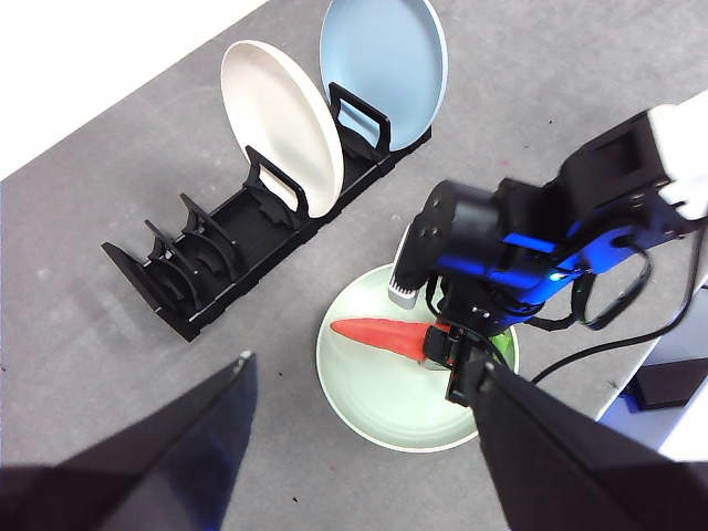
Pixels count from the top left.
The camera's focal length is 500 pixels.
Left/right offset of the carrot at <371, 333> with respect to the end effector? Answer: right 0.9 centimeters
